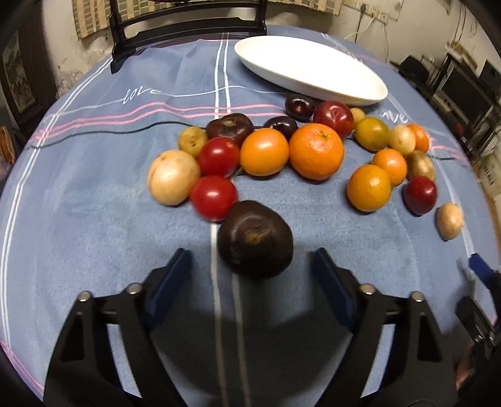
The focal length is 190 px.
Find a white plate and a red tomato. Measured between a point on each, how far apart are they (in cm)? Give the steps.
White plate: pixel (308, 69), depth ≈ 26.0 cm
Red tomato: pixel (213, 196), depth ≈ 11.4 cm
Difference across the image ≈ 24.5 cm
Depth difference = 26.0 − 11.4 = 14.6 cm
Distance = √(difference across the image² + depth difference²) = √(24.5² + 14.6²) = 28.5 cm
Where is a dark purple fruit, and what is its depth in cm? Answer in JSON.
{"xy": [255, 239], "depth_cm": 10.5}
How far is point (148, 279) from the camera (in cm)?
7.6
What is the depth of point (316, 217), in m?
0.139
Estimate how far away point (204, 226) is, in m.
0.128
